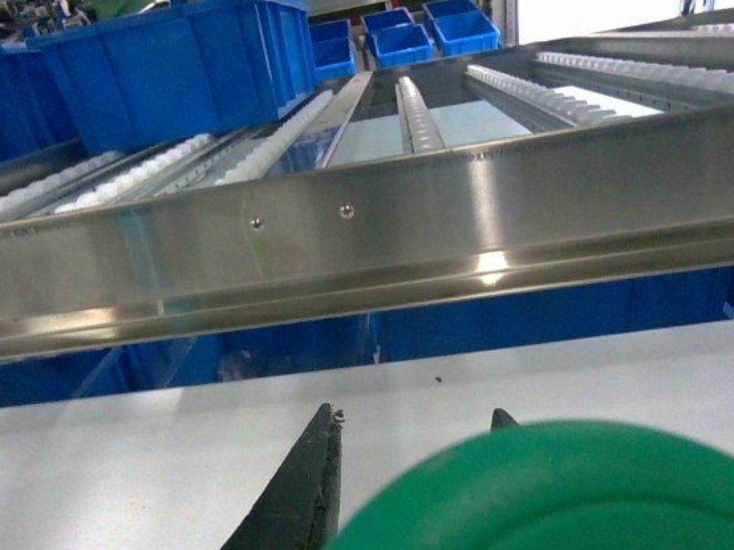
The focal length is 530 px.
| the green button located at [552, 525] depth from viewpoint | 52 mm |
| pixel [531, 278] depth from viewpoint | 341 mm |
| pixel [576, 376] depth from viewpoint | 383 mm |
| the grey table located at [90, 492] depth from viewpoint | 370 mm |
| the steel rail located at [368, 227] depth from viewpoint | 328 mm |
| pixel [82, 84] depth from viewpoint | 797 mm |
